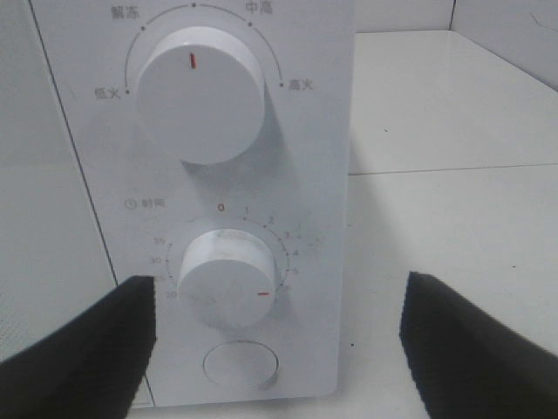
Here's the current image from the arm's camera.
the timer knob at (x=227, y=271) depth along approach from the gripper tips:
35mm
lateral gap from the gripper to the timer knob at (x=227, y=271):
Left: 18mm
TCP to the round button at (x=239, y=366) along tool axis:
65mm
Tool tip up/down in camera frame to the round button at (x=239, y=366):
Down
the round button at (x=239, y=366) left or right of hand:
Left
